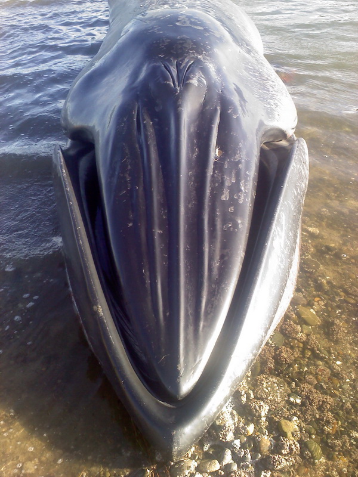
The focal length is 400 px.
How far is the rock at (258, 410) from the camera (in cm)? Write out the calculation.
Edges: (248, 409), (269, 409)
True size ≈ 13.4 cm
Size in the image = 269 - 248 = 21 px
Distance = focal length × true size / size in the image = 400 × 13.4 / 21 = 255.2 cm
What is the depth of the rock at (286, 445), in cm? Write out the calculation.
Edges: (275, 445), (299, 445)
True size ≈ 14.2 cm
Size in the image = 299 - 275 = 24 px
Distance = focal length × true size / size in the image = 400 × 14.2 / 24 = 236.7 cm
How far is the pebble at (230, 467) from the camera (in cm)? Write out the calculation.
Edges: (223, 469), (237, 465)
True size ≈ 8.2 cm
Size in the image = √((237 - 223)² + (469 - 465)²) = 15 px
Distance = focal length × true size / size in the image = 400 × 8.2 / 15 = 218.7 cm
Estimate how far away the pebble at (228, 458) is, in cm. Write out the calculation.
Edges: (225, 448), (234, 470)
True size ≈ 13.4 cm
Size in the image = √((234 - 225)² + (470 - 448)²) = 24 px
Distance = focal length × true size / size in the image = 400 × 13.4 / 24 = 223.3 cm
